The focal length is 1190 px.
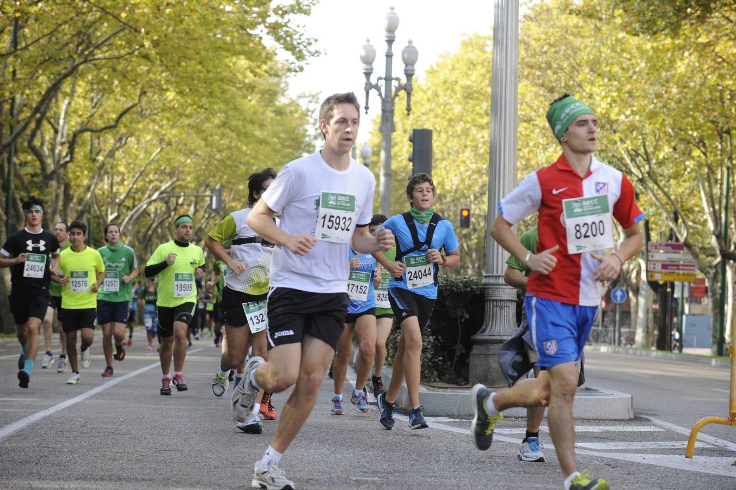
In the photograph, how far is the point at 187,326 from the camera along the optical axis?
12.3m

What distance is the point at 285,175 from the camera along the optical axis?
20.9 feet

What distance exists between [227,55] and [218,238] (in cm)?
1908

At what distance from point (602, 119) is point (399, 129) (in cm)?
2961

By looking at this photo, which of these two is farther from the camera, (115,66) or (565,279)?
(115,66)

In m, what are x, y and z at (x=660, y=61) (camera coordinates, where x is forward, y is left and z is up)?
(27.31, -6.69, 4.20)

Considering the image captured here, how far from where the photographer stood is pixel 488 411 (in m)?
6.43

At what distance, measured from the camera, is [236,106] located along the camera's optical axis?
30125mm

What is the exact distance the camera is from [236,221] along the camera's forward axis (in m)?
9.95

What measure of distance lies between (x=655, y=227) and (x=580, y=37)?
11.8 m

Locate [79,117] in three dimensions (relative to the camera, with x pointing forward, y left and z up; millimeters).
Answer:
(32219, 7793, 3451)

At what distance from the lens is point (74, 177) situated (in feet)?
122

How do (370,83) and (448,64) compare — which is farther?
(448,64)

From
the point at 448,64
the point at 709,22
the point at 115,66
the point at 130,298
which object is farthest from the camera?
the point at 448,64

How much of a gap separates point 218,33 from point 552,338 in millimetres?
22235

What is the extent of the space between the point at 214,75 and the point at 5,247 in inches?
574

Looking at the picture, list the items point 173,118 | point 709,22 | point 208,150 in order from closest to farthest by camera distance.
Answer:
point 709,22
point 173,118
point 208,150

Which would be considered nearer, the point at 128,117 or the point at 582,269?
the point at 582,269

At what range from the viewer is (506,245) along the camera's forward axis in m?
6.14

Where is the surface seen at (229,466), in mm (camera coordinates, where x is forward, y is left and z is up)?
(6961, 809, -1296)

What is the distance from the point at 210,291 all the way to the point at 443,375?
16.7 m

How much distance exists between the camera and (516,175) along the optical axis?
12727 millimetres

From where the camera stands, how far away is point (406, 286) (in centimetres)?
964
